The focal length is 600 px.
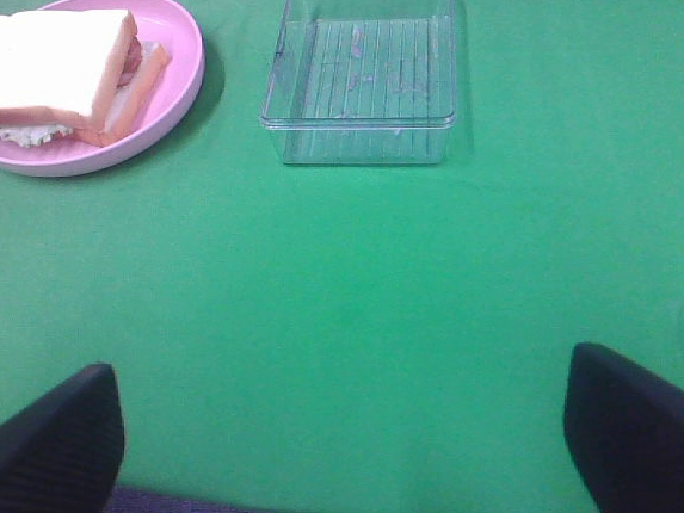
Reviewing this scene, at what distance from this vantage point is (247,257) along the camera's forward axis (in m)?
0.393

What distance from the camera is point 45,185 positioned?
44.3 centimetres

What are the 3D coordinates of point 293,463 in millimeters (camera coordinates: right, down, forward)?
(-26, 110, 320)

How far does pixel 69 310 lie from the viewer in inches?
15.07

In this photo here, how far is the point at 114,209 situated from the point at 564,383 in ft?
1.229

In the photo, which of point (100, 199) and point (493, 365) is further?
point (100, 199)

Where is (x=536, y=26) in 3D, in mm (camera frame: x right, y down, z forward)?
(158, -187, 488)

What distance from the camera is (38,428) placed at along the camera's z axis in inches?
3.51

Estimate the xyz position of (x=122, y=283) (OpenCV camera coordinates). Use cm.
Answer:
(-14.4, 1.8, 39.0)

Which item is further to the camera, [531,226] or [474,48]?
[474,48]

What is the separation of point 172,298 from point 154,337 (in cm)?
2.7

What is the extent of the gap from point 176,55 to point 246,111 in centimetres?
9.4

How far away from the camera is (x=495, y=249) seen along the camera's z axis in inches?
14.90

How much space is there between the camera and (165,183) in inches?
17.10

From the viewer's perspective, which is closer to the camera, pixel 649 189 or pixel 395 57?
pixel 649 189

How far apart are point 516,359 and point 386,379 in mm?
74

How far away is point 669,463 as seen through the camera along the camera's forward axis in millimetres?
87

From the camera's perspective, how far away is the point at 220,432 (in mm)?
332

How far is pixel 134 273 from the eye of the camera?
0.394 m

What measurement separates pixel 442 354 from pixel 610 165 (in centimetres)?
18.1

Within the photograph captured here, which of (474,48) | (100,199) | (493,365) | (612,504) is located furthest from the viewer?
(474,48)

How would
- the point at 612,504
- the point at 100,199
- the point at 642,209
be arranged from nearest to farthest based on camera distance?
the point at 612,504 < the point at 642,209 < the point at 100,199

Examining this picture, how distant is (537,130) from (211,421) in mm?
295
